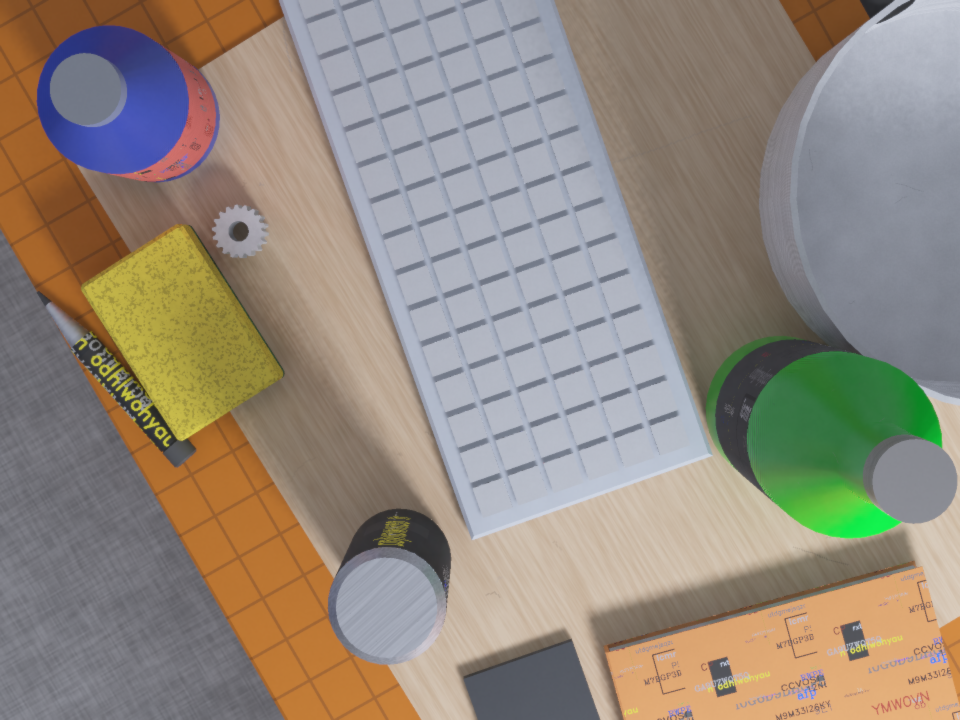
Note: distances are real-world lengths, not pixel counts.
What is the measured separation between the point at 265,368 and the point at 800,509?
0.960 ft

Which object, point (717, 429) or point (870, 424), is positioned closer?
point (870, 424)

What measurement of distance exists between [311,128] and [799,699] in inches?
15.04

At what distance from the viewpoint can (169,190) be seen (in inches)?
37.46

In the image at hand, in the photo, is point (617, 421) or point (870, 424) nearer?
point (870, 424)

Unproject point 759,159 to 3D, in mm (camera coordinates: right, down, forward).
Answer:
(142, -102, 950)

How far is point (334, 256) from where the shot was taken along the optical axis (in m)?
0.953

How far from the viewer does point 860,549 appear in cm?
96.1

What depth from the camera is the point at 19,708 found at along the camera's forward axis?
177.7cm

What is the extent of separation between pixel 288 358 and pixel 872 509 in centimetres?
34.3

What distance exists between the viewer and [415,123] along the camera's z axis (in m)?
0.932

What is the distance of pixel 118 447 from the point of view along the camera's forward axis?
1.763 meters

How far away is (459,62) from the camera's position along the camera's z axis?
3.053 feet

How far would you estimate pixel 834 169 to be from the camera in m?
0.946

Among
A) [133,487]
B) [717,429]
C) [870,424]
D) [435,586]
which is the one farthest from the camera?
[133,487]

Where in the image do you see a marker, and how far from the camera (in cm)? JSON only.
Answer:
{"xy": [120, 385], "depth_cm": 94.5}

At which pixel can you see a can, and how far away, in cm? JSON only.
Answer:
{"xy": [391, 588], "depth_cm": 82.8}

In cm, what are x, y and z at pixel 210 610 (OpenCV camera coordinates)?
(-25.6, 23.8, 177.1)

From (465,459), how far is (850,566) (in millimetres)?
207
